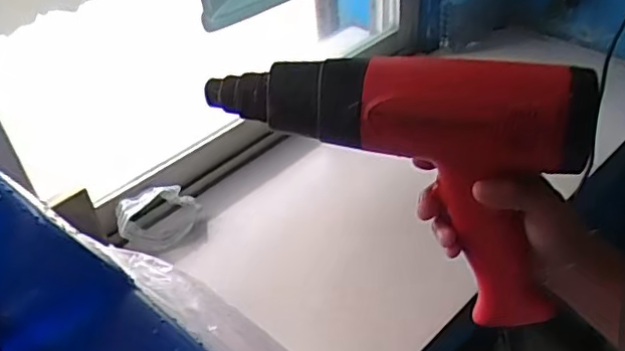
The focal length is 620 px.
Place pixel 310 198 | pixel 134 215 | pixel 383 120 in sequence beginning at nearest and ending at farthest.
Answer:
pixel 383 120 < pixel 134 215 < pixel 310 198

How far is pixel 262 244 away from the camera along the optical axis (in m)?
0.900

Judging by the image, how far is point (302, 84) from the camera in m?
0.447

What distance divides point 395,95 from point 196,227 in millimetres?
560

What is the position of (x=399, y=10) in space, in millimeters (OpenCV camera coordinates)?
(158, -299, 1131)

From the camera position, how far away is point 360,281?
2.541 feet

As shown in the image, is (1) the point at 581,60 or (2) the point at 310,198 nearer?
(2) the point at 310,198

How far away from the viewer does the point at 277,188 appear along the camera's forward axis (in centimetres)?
98.5

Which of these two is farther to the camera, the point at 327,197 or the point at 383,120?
the point at 327,197

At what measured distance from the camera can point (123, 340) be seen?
28.5 centimetres

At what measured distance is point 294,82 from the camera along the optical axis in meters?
0.450

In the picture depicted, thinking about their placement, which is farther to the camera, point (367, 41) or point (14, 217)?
point (367, 41)

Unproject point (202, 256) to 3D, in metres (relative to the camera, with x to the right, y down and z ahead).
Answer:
(-0.159, 0.118, 0.902)

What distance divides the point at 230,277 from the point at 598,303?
1.710ft

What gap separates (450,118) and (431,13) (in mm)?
827

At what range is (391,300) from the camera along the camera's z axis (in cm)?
77.2

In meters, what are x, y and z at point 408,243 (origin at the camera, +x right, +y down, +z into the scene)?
(0.119, 0.085, 0.770)

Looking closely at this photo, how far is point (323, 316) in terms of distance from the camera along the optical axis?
0.770 meters

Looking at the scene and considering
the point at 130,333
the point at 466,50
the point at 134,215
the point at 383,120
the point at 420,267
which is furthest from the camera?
the point at 466,50

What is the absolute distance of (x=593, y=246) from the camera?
453mm

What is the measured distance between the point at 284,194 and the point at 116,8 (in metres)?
0.381

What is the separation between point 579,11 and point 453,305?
0.664m

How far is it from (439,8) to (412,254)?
1.908ft
